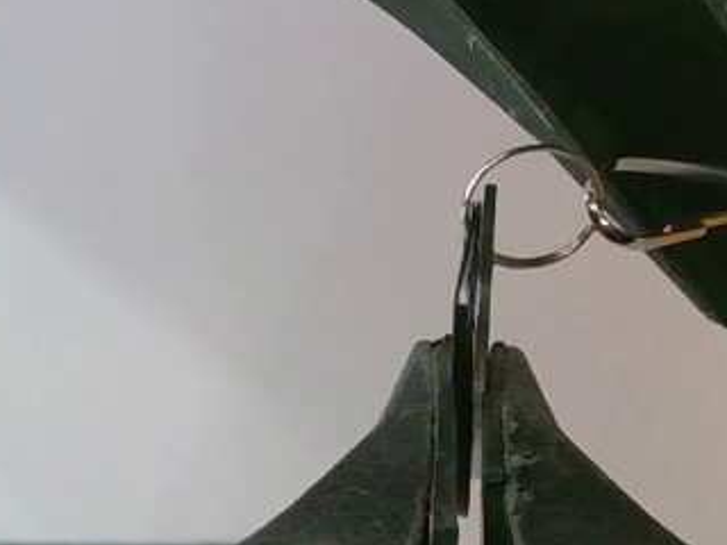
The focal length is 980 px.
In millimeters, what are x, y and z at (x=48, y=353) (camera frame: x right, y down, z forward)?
(-233, 60, 769)

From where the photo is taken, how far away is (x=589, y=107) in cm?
13.3

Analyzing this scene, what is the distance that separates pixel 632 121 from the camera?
0.134 metres

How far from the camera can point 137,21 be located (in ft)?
2.751

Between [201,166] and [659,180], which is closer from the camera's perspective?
[659,180]

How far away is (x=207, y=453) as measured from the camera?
0.747 meters

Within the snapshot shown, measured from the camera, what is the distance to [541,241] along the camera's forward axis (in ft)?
2.569

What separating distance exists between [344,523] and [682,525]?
0.708 meters

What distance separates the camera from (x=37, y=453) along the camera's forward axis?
0.750 meters

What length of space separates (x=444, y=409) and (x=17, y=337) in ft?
2.332

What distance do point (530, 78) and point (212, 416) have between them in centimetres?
65.0

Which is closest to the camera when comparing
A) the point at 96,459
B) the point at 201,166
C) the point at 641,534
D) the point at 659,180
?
the point at 641,534

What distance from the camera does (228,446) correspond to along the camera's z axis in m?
0.748

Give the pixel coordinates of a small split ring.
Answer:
(528,148)

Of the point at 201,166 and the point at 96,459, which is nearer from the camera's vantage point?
the point at 96,459

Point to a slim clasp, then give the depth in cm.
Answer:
(705, 207), 13.5 cm

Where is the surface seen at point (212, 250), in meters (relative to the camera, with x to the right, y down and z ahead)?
(-0.115, -0.017, 0.788)

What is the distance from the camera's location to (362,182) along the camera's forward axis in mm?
800

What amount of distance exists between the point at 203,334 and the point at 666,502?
1.234ft
